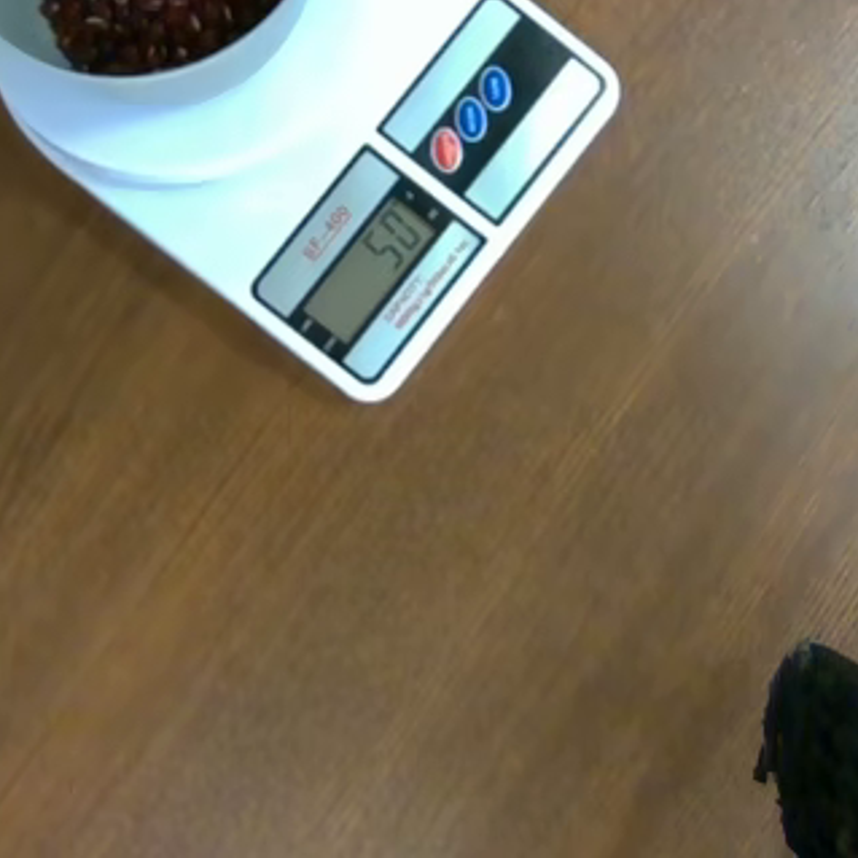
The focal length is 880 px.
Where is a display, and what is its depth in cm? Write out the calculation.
Position in the image: (377, 262)
Opposite edges: (323, 328), (416, 212)
Size in pixels = sqrt((416 - 323)^2 + (328 - 212)^2) = 149 px
True size: about 5.3 cm
Distance = focal length * true size / size in pixels = 880 * 5.3 / 149 = 31.3 cm
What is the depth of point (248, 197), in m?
0.310
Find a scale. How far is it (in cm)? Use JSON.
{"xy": [340, 186], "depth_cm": 31.2}
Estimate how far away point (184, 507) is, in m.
0.324
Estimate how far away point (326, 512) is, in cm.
32.1
